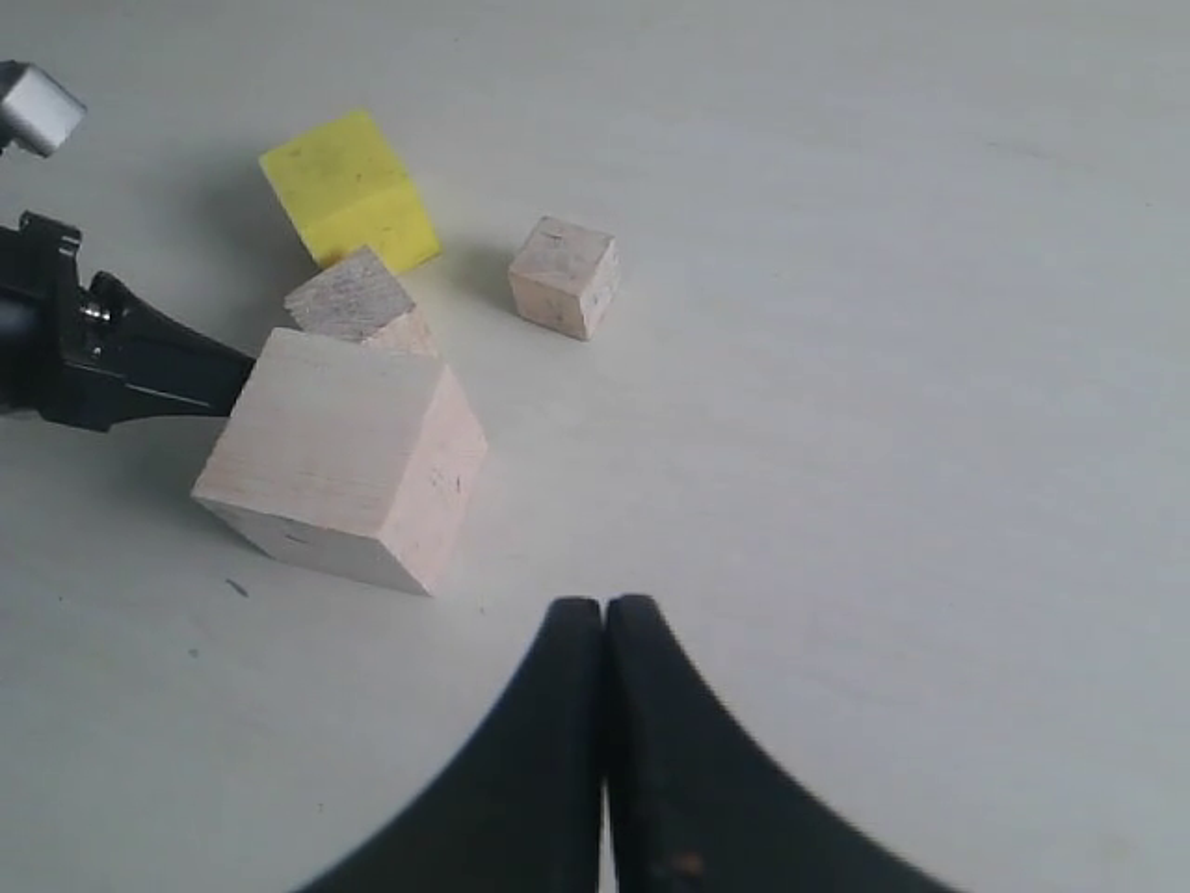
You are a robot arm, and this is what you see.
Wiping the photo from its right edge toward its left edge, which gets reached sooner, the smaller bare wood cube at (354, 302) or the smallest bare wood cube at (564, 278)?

the smallest bare wood cube

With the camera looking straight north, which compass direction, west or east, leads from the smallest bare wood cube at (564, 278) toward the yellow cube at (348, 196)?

west

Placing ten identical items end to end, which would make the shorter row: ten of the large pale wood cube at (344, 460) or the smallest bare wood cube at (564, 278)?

the smallest bare wood cube

